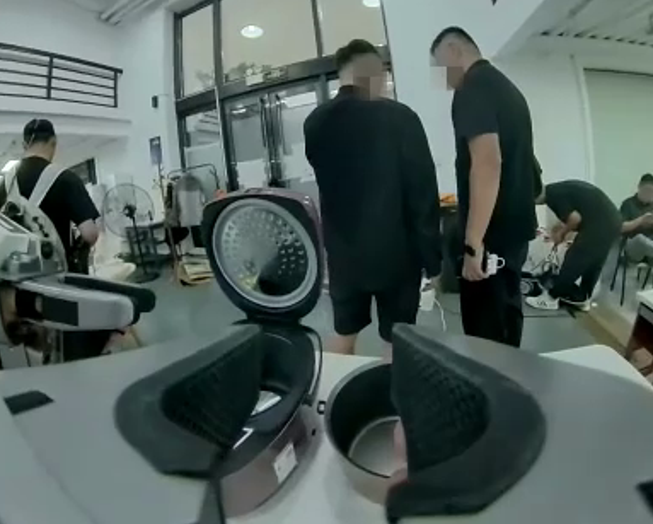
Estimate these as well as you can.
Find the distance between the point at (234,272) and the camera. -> 0.55 metres
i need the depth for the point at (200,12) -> 2.76 metres
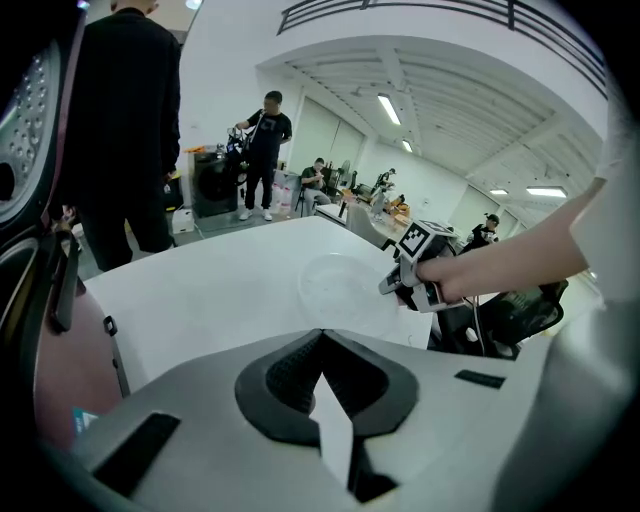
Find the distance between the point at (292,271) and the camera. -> 0.36 metres
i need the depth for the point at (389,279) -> 0.30 metres
